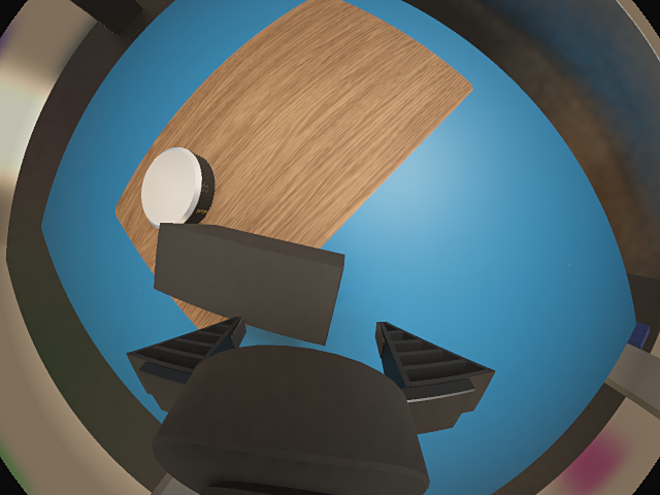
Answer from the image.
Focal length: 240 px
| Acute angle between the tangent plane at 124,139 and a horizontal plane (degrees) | 0° |
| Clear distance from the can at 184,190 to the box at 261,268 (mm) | 14 millimetres |
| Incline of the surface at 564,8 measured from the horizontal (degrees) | 90° |
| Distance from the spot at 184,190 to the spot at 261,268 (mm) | 128 millimetres |
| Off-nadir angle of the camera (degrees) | 5° |
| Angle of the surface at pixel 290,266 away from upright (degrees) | 90° |
